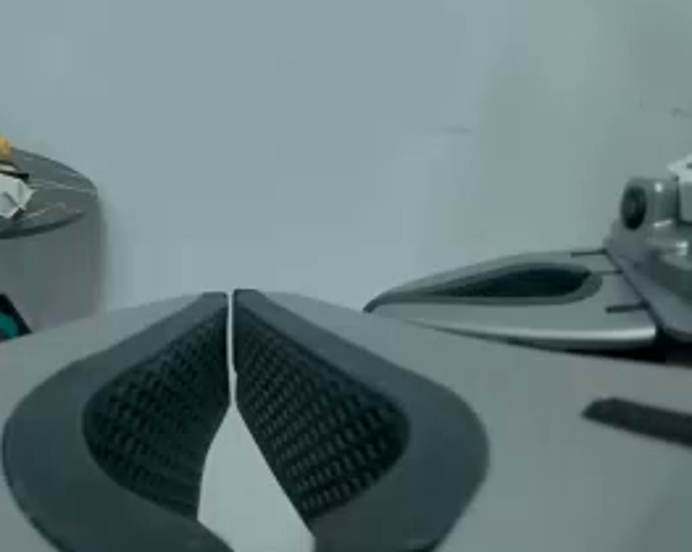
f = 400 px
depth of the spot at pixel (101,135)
Approximately 83.7 centimeters
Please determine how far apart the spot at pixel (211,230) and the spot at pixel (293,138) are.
Approximately 24.3 centimeters
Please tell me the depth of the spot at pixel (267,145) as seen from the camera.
Approximately 64.6 centimeters
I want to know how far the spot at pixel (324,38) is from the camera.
Approximately 56.3 centimeters
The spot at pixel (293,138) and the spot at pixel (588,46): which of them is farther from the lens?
The spot at pixel (293,138)
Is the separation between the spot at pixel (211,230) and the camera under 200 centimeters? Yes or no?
Yes
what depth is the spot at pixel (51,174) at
Approximately 80.0 centimeters
